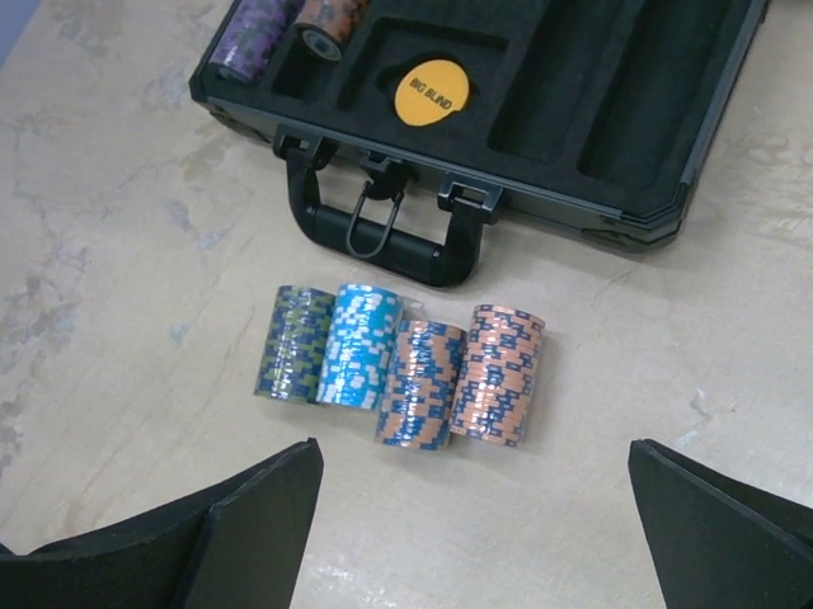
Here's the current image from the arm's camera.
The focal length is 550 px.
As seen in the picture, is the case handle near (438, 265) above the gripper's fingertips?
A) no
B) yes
B)

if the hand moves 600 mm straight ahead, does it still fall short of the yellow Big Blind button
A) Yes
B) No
B)

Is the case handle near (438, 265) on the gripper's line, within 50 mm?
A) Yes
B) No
B)

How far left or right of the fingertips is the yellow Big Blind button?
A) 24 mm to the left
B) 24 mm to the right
A)

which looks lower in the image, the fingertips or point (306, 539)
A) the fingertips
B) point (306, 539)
B)

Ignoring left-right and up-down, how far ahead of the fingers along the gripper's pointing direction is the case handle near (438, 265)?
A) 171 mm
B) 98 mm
A)

